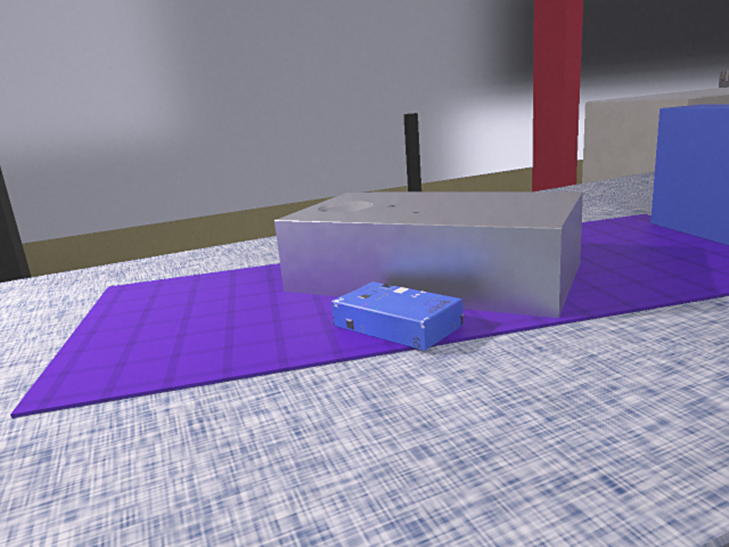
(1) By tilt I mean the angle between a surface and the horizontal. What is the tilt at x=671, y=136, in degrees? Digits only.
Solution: 90
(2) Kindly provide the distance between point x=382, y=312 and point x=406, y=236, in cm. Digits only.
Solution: 7.2
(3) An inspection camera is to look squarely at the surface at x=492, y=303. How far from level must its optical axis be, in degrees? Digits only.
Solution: 0
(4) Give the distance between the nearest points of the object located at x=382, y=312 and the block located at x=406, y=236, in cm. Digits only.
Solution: 1.1
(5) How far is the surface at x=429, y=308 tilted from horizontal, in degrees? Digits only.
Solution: 0
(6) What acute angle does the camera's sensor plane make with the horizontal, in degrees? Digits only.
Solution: 72
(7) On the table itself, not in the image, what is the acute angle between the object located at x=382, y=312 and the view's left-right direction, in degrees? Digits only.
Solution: 40
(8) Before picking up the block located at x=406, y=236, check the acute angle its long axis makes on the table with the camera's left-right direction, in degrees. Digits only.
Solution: 27
